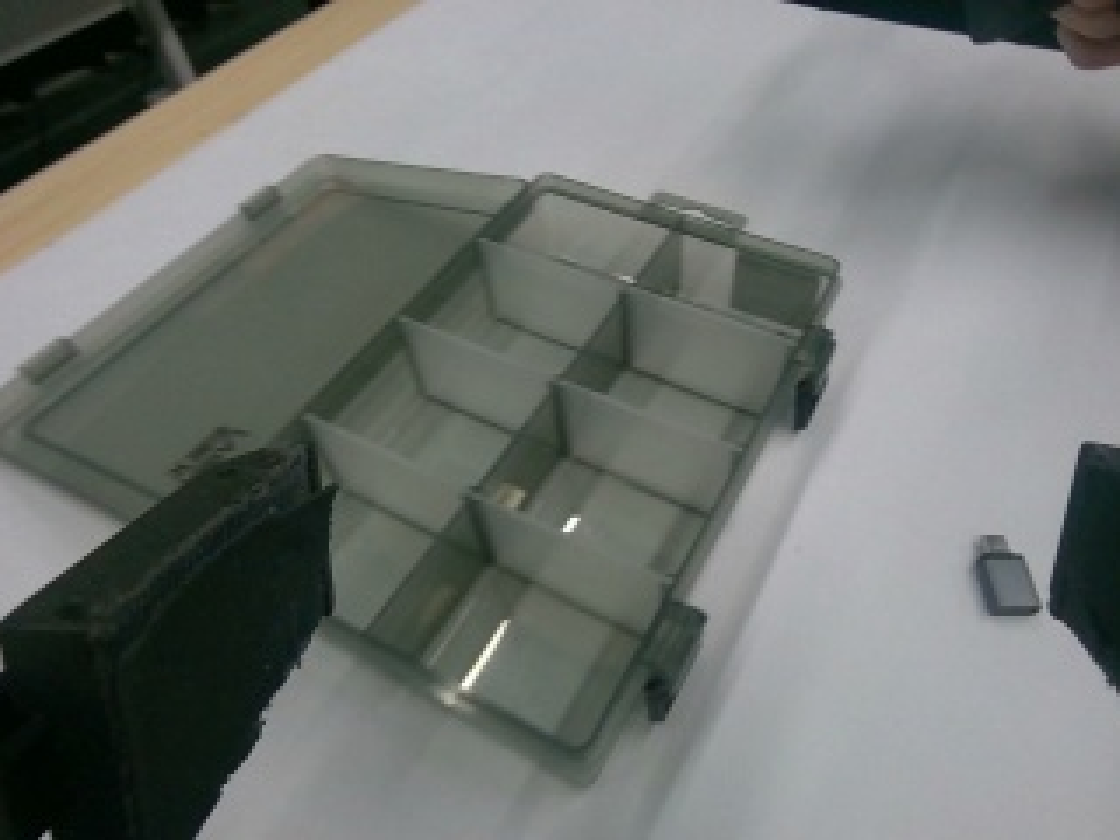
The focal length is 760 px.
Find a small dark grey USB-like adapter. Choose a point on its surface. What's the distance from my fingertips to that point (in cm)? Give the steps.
Where the fingertips would meet: at (692, 463), depth ≈ 11.2 cm
Small dark grey USB-like adapter: at (1013, 579), depth ≈ 23.3 cm
Forward = object depth - fingertip depth = 23.3 - 11.2 = 12.1 cm
Right of the fingertips ≈ 11.1 cm
Down from the fingertips ≈ 4.3 cm
Straight-line distance = √(forward² + right² + down²) = √(12.1² + 11.1² + 4.3²) = 17.0 cm
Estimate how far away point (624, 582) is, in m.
0.209
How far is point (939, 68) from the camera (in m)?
0.440
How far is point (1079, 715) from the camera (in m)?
0.213
